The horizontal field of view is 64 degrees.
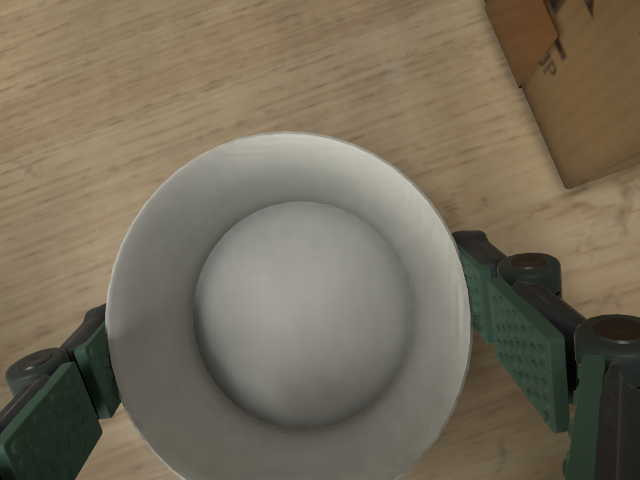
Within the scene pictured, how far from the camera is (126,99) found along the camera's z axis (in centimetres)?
28.5

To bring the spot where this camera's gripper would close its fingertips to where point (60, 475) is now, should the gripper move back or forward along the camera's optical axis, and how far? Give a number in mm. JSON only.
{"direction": "back", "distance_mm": 45}

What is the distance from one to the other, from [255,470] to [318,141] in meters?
0.109

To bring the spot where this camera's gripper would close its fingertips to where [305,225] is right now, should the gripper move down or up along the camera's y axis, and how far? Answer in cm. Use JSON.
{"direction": "up", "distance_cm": 3.0}

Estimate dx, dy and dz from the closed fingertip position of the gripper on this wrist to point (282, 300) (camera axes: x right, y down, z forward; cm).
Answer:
(-0.6, 0.1, 4.2)

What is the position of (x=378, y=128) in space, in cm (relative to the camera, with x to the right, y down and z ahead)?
(3.1, -6.0, 27.5)

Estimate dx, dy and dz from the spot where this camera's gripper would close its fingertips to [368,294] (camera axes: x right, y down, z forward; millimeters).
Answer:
(29, -2, 40)

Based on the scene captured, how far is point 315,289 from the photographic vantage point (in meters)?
0.210

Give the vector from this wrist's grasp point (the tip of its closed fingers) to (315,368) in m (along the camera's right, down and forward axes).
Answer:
(0.008, 0.027, 0.038)

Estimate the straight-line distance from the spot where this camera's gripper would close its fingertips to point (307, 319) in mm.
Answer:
41

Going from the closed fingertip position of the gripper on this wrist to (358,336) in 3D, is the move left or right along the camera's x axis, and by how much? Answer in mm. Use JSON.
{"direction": "right", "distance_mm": 25}

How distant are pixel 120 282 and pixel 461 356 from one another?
108 millimetres

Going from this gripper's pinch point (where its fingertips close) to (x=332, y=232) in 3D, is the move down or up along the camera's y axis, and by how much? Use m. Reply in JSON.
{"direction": "up", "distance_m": 0.027}

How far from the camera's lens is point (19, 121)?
286 millimetres

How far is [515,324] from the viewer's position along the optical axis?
12.1 cm

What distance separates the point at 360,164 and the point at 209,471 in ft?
0.354

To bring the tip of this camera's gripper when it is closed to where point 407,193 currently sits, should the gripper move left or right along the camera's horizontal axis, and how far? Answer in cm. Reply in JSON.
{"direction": "right", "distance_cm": 3.8}

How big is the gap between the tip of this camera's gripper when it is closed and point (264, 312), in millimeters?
44

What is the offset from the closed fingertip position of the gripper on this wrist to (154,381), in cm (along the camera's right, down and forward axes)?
(-4.6, 2.3, 0.4)

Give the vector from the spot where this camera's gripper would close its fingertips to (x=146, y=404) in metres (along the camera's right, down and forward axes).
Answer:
(-0.045, 0.028, -0.006)
